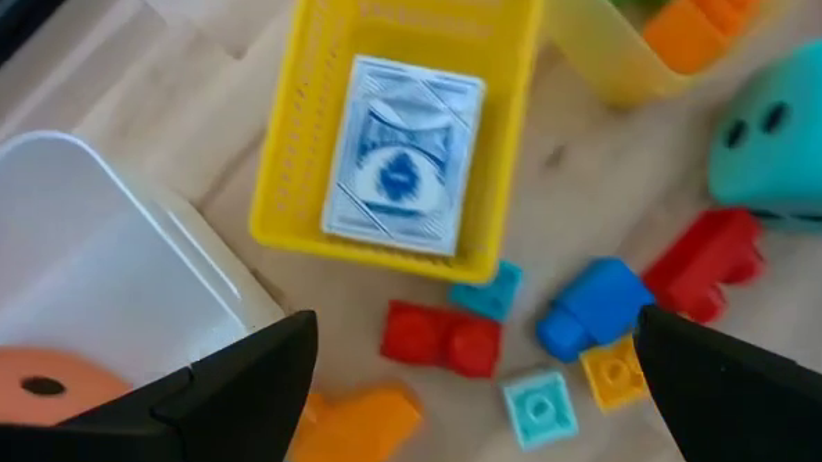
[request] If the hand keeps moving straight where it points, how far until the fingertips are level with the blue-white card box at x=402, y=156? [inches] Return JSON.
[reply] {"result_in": 5.1}
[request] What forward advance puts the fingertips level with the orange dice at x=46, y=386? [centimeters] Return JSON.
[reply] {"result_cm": 7.3}
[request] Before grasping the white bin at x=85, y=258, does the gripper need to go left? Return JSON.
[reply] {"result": true}
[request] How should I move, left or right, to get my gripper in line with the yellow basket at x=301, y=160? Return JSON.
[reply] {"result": "left"}
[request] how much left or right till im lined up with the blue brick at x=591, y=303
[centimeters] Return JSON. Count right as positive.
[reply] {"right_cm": 7.0}
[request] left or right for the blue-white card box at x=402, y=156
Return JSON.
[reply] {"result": "left"}
